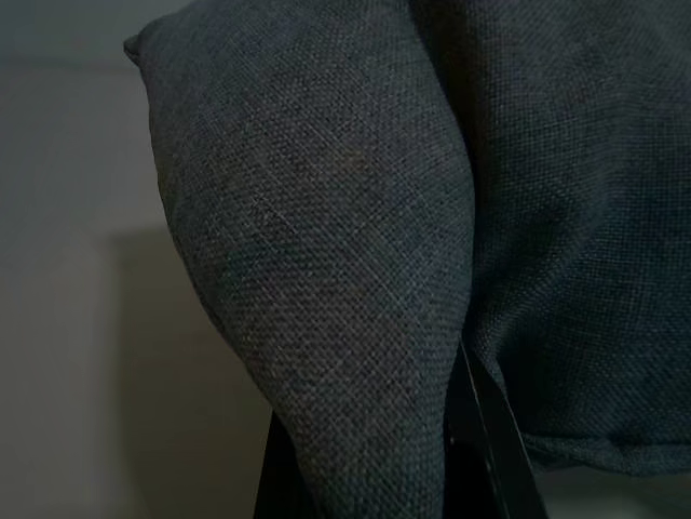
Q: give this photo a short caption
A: dark woven fabric held up close
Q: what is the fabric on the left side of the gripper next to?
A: it's next to another hanging piece of fabric on its right.
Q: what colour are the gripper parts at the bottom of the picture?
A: black
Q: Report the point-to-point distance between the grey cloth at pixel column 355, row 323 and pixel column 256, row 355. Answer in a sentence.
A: Measured in 3D, the distance from the grey cloth at pixel column 355, row 323 to pixel column 256, row 355 is 0.6 inches.
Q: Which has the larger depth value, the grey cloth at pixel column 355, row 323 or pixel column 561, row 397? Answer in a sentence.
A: For the grey cloth at pixel column 355, row 323 versus pixel column 561, row 397, the deeper object is pixel column 561, row 397.
